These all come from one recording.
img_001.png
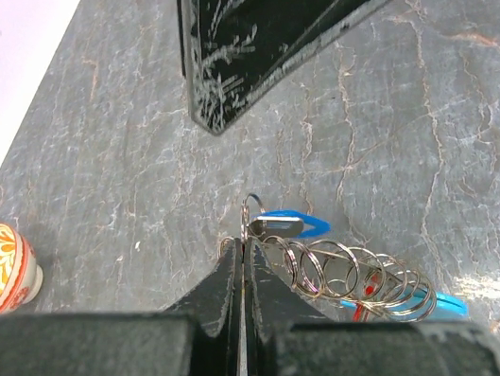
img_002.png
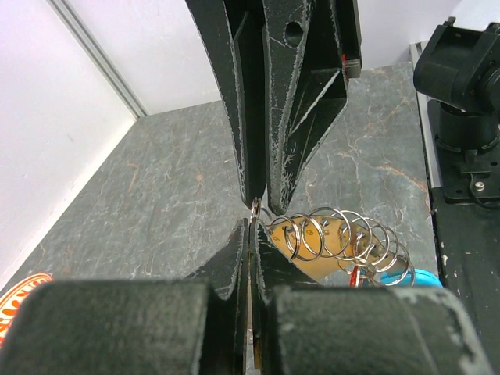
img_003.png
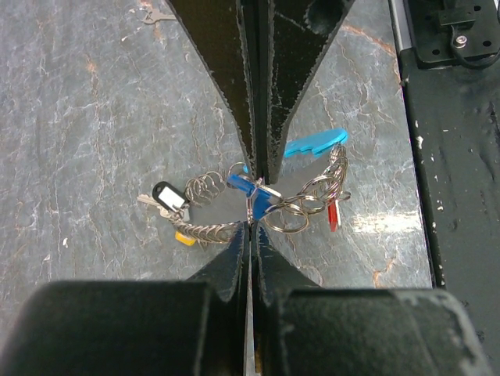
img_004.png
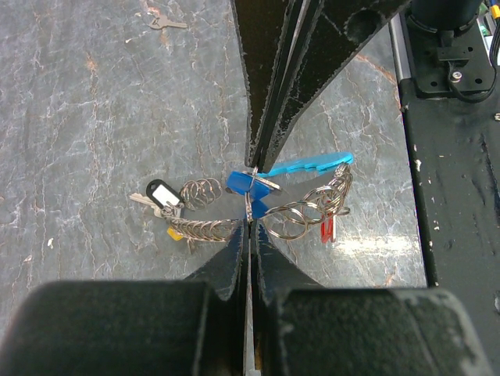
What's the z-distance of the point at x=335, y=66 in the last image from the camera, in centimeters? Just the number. 8.7
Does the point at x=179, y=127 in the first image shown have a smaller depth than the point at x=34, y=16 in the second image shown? yes
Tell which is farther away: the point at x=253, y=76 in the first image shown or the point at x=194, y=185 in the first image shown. point at x=194, y=185 in the first image shown
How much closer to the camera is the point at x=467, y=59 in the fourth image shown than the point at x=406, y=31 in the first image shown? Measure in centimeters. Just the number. 5.8
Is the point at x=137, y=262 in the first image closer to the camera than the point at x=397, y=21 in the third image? no
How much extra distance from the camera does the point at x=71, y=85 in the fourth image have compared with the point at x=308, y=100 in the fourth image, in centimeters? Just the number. 28.3
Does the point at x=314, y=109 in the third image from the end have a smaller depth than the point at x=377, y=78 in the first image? yes
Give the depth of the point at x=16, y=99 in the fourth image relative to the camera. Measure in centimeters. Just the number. 38.9
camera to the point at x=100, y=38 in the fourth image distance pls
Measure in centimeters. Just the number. 40.8
